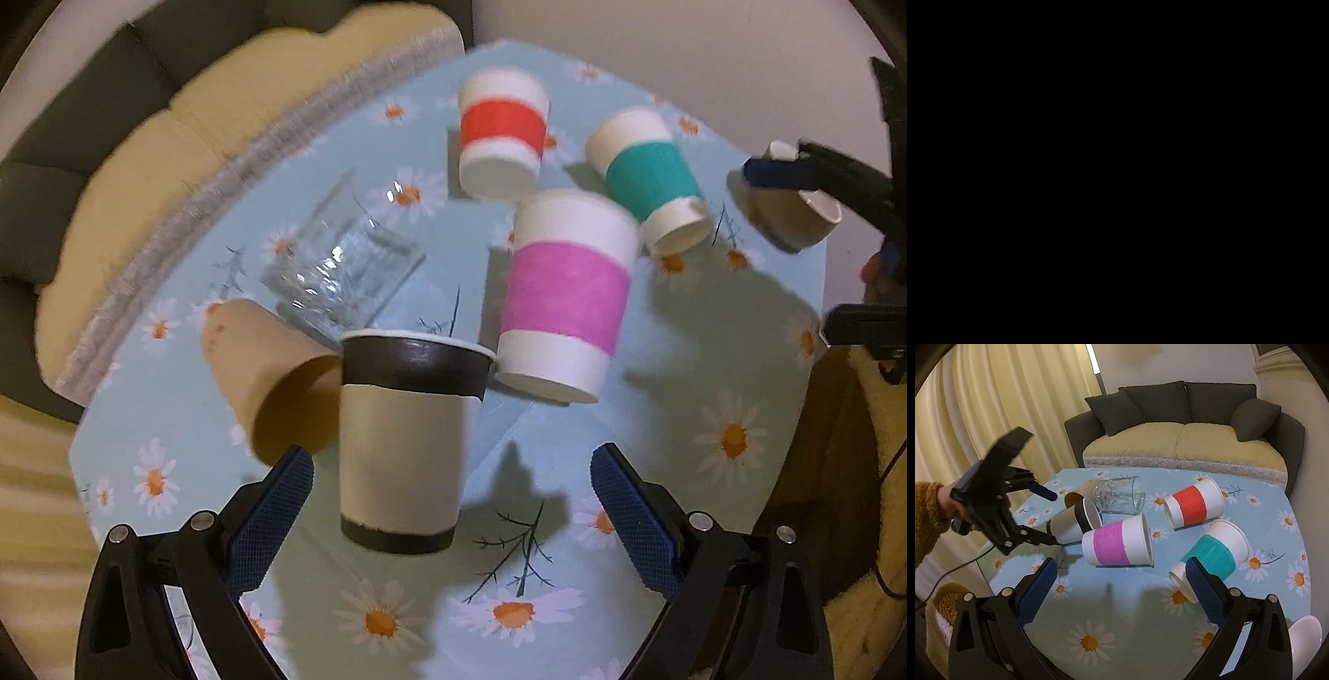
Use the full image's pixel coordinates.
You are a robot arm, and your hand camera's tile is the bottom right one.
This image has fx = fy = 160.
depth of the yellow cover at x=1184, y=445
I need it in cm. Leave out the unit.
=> 64.6
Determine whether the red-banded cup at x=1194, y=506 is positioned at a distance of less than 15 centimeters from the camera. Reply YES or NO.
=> NO
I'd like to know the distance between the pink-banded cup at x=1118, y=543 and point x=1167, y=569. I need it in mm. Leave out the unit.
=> 85
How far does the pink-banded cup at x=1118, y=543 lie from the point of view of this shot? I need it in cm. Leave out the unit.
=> 19.6
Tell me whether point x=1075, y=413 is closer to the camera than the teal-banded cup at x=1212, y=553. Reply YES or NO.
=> NO
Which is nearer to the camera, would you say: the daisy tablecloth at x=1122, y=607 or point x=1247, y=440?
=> daisy tablecloth at x=1122, y=607
